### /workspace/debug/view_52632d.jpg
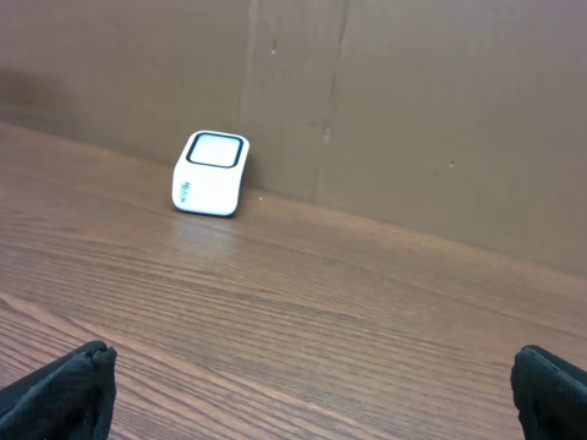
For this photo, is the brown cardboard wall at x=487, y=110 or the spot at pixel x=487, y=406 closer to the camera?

the spot at pixel x=487, y=406

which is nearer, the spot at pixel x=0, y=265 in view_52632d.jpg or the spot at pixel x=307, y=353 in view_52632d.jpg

the spot at pixel x=307, y=353 in view_52632d.jpg

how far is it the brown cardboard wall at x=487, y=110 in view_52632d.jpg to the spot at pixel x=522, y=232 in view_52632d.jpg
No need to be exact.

roughly 0.19 meters

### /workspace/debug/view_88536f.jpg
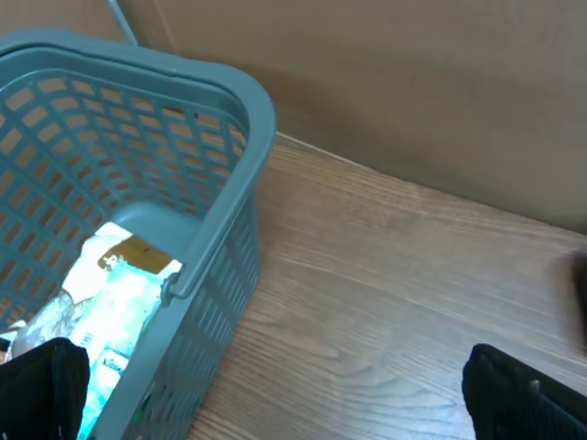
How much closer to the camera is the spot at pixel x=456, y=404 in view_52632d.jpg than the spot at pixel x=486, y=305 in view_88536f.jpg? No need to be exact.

0.16 meters

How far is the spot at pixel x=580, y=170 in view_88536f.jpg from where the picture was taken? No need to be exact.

roughly 0.44 meters

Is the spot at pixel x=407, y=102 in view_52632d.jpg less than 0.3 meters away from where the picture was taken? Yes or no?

no

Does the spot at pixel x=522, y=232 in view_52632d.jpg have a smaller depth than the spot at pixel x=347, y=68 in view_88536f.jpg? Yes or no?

no

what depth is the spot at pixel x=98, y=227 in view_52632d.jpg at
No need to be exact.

roughly 0.50 meters

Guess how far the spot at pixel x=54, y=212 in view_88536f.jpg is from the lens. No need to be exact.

roughly 0.44 meters

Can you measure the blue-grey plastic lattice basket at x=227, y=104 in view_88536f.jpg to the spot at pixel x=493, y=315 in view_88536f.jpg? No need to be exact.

roughly 0.39 meters

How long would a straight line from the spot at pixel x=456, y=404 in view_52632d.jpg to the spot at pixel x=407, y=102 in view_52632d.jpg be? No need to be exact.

roughly 0.40 meters

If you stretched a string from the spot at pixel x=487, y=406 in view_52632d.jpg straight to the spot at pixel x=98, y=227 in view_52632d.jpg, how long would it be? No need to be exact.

roughly 0.46 meters

